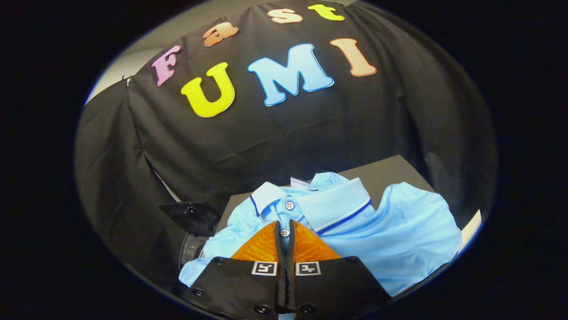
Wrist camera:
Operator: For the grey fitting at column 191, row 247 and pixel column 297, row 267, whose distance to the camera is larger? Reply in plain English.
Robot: From the camera's viewpoint, the farther of the grey fitting at column 191, row 247 and pixel column 297, row 267 is the grey fitting at column 191, row 247.
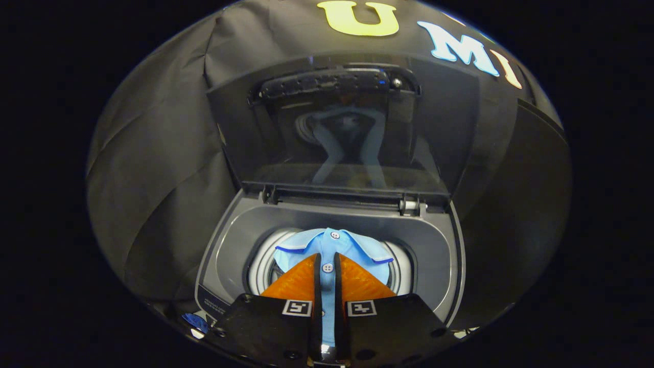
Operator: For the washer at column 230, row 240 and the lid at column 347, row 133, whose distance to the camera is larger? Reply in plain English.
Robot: From the camera's viewpoint, the farther of the washer at column 230, row 240 and the lid at column 347, row 133 is the washer.
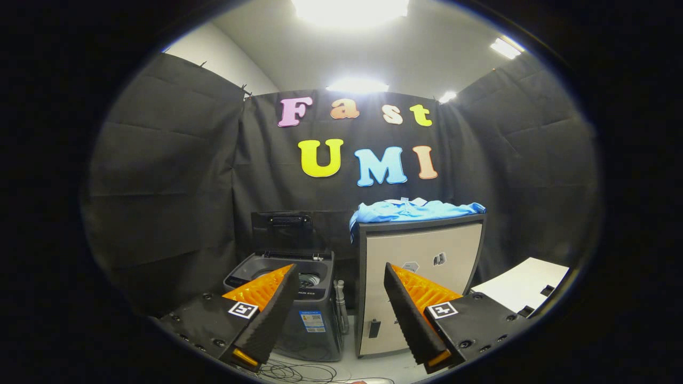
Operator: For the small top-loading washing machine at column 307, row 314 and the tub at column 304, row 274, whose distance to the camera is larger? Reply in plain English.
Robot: From the camera's viewpoint, the farther of the small top-loading washing machine at column 307, row 314 and the tub at column 304, row 274 is the tub.
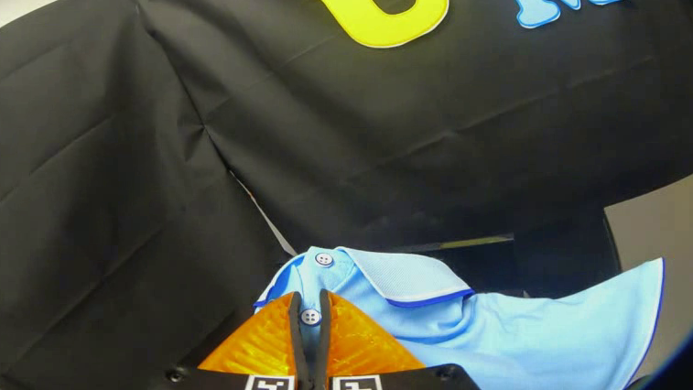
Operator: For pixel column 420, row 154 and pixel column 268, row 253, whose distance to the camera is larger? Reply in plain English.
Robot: From the camera's viewpoint, the farther of pixel column 420, row 154 and pixel column 268, row 253 is pixel column 268, row 253.
